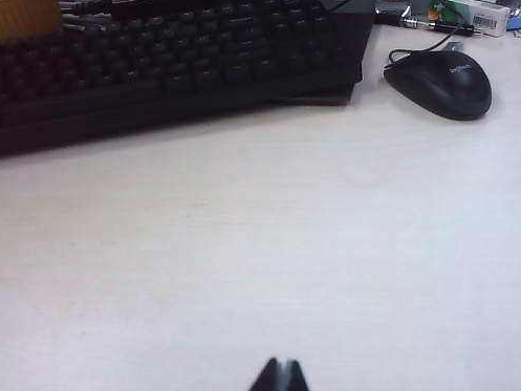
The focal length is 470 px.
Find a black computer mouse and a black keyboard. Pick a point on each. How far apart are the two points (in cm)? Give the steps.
Black computer mouse: at (438, 84), depth ≈ 38.9 cm
Black keyboard: at (165, 60), depth ≈ 40.4 cm
Difference in the image plane ≈ 23.0 cm
Depth difference = 40.4 - 38.9 = 1.5 cm
Straight-line distance = √(difference in the image plane² + depth difference²) = √(23.0² + 1.5²) = 23.0 cm
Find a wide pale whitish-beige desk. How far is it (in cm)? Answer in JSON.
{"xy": [331, 248], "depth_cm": 28.6}
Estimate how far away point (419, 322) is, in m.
0.24
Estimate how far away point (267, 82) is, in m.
0.39
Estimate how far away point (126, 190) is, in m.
0.34
